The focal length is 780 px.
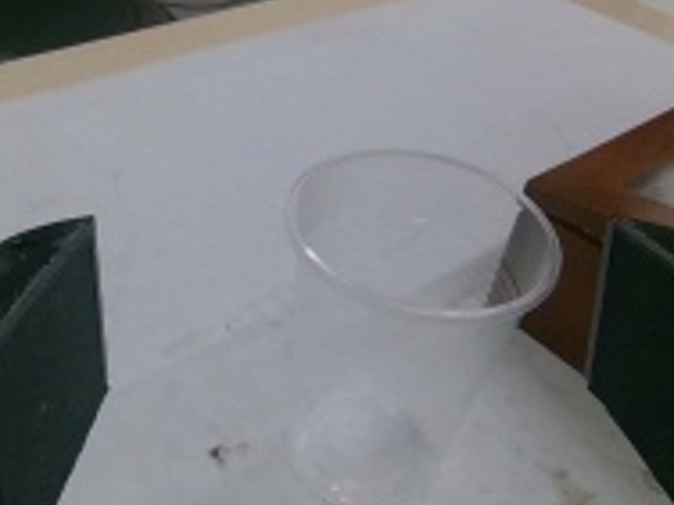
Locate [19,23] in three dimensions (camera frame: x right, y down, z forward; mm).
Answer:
(-416, -300, 991)

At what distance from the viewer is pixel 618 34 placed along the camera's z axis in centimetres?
59.3

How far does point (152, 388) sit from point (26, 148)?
0.17 metres

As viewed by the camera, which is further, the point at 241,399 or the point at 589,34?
the point at 589,34

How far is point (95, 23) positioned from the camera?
101.5cm

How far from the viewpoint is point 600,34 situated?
58.8cm

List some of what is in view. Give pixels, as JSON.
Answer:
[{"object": "clear cup", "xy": [417, 316]}]

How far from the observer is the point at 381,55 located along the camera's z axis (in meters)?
0.51

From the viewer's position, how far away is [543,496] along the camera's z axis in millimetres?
256

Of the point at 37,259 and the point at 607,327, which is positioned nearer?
the point at 37,259

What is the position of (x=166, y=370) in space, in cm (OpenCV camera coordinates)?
(-6.1, 4.2, 27.4)

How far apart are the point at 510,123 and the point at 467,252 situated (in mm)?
243

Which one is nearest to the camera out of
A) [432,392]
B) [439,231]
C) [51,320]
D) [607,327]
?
[51,320]

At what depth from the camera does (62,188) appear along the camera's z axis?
35.0 centimetres

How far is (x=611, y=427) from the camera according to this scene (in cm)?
28.3

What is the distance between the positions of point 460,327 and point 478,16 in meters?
0.45

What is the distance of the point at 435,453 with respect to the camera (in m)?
0.23

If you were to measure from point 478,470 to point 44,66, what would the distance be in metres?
0.33
